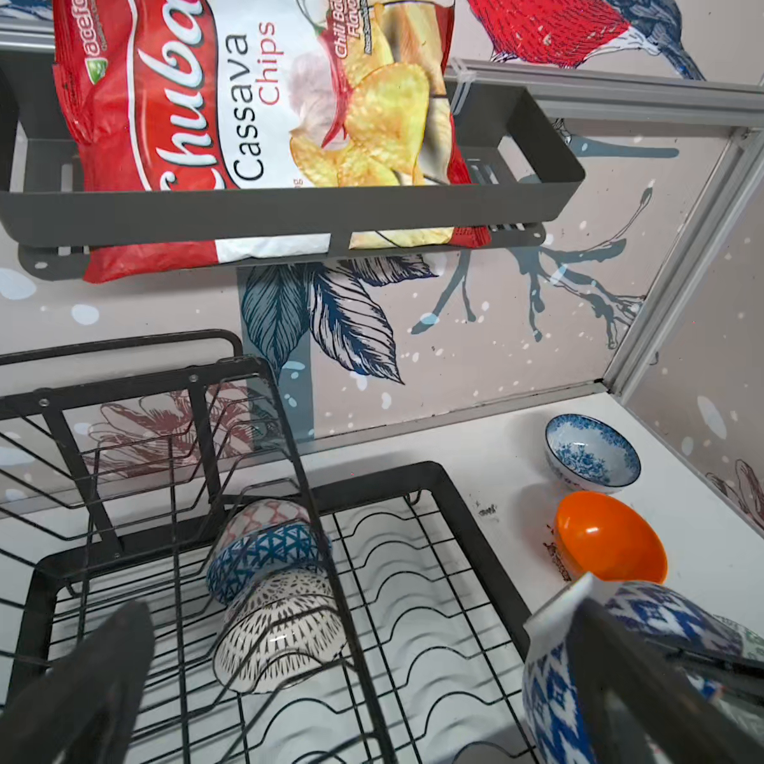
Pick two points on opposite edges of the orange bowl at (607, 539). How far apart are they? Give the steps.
Physical size ≈ 11.0 cm
Opposite edges: (555, 534), (659, 539)
Size in the image = √((659 - 555)² + (539 - 534)²) = 104 px
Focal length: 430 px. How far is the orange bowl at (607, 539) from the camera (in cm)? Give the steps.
Depth = focal length × physical size / size in the image = 430 × 11.0 / 104 = 45.5 cm
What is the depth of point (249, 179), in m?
0.269
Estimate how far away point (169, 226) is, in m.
0.255
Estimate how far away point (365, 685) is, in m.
0.176
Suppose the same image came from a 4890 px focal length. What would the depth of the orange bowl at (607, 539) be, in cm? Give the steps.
Depth = focal length × physical size / size in the image = 4890 × 11.0 / 104 = 517.2 cm
